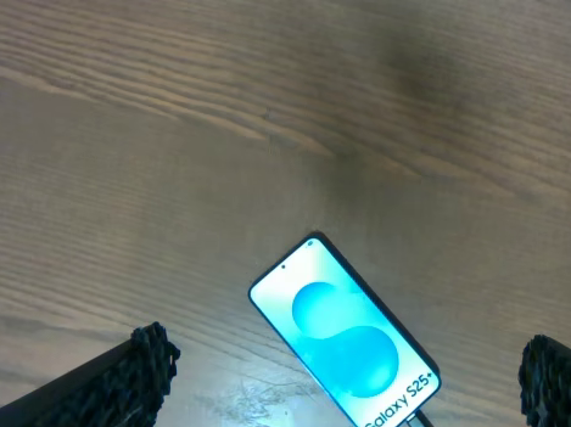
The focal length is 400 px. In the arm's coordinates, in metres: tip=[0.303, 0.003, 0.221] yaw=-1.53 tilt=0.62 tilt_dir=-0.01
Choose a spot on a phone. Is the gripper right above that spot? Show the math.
Phone: pixel (363, 358)
Spot straight below the gripper: (334, 308)
Offset right in the image: about 0.023 m
Offset up in the image: about -0.038 m
Image right, in the arm's axes = (cos(yaw), sin(yaw)) = (cos(-1.53), sin(-1.53)) = (0.041, -0.999)
Image up, in the arm's axes = (-sin(yaw), cos(yaw)) = (0.999, 0.041)
Move = offset right * image right + offset up * image up = 0.023 * (0.041, -0.999) + (-0.038) * (0.999, 0.041) = (-0.037, -0.025) m
Goal = tip + move = (0.303, 0.003) + (-0.037, -0.025) = (0.266, -0.022) m
Distance to move = sqrt((-0.037)^2 + (-0.025)^2) = 0.045 m
Lined up (within 0.02 m)? 0.045 >= 0.02, so no
